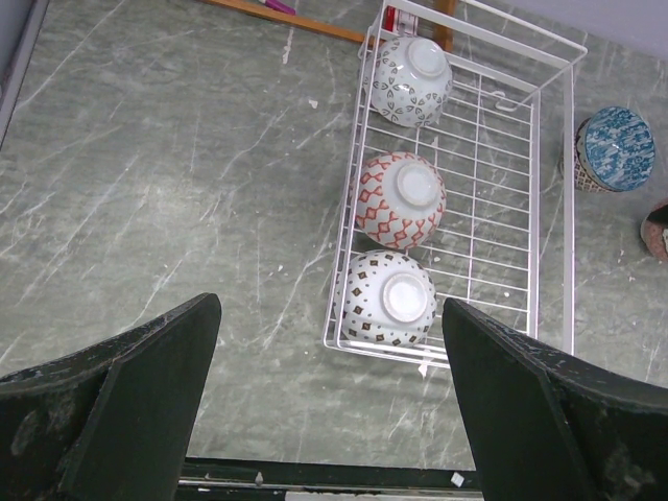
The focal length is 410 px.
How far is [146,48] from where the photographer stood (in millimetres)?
488

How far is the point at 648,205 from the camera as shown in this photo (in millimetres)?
657

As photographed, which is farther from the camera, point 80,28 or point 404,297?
point 80,28

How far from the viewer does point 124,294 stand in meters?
0.430

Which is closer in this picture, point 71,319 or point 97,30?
point 71,319

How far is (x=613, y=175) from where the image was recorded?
583 mm

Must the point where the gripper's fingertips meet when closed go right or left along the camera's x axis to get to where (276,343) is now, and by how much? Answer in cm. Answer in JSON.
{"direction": "left", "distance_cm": 6.5}

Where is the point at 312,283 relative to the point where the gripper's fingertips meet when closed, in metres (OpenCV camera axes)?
(-0.025, 0.017, 0.336)

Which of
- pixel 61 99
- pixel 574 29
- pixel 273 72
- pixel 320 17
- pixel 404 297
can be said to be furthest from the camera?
pixel 574 29

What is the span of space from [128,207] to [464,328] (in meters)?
0.426

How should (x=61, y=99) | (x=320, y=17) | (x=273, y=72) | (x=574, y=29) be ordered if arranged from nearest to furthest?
(x=61, y=99), (x=273, y=72), (x=320, y=17), (x=574, y=29)

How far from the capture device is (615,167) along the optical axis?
1.937 feet

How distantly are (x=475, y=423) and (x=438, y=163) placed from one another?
0.495m

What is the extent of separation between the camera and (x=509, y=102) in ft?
2.034

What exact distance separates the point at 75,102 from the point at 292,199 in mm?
266

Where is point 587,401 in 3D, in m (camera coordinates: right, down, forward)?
(0.039, 0.023, 0.063)

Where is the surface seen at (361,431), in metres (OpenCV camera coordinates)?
(0.033, 0.204, 0.466)

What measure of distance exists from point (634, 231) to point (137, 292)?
71.8 centimetres

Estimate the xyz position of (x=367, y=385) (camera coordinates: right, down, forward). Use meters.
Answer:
(0.041, 0.155, 0.478)

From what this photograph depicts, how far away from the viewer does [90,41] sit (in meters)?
0.472

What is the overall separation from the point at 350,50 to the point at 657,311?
60.3 centimetres

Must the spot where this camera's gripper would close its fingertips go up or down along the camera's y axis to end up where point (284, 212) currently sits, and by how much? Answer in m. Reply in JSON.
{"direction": "up", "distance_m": 0.068}

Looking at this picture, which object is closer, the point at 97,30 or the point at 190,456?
the point at 190,456

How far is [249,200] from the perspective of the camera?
48.5cm

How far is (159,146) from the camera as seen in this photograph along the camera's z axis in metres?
0.469

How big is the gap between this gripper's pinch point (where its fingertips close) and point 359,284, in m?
0.266

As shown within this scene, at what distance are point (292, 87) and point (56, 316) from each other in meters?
0.380
